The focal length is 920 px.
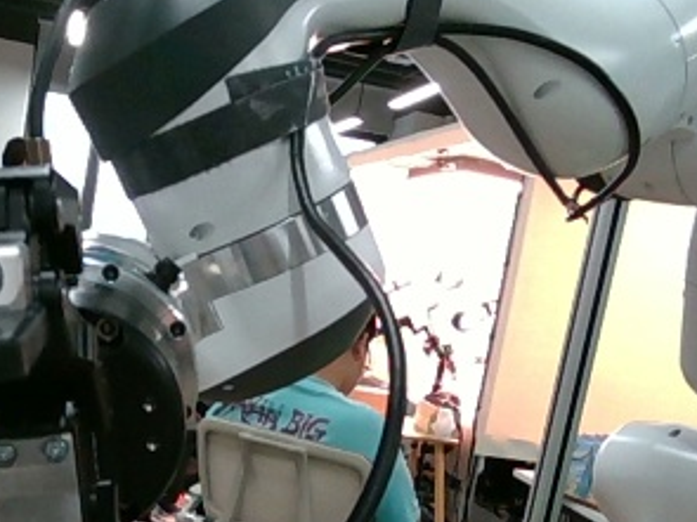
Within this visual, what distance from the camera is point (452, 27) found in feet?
1.623

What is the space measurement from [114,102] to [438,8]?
0.175 metres

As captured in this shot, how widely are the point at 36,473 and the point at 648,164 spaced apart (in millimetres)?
464

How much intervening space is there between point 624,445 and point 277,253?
21.61 inches

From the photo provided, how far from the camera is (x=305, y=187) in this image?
1.305 feet

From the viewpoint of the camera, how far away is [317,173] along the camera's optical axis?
1.327 ft

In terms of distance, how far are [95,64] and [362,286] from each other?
0.149 meters

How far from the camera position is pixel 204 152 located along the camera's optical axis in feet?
1.287

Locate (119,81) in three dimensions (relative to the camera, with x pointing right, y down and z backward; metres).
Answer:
(-0.097, -0.076, -0.388)

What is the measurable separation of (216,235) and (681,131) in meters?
0.332

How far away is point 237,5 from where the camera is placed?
0.398 m

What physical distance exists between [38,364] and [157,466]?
7.8 cm

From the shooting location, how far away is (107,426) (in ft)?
1.052

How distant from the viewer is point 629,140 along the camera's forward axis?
21.51 inches

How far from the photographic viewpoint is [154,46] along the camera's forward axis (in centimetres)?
38.7

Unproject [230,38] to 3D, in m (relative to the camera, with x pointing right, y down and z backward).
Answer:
(-0.051, -0.093, -0.396)

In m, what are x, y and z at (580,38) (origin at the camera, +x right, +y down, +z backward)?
(0.119, -0.115, -0.518)

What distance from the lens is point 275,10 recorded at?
1.342 ft
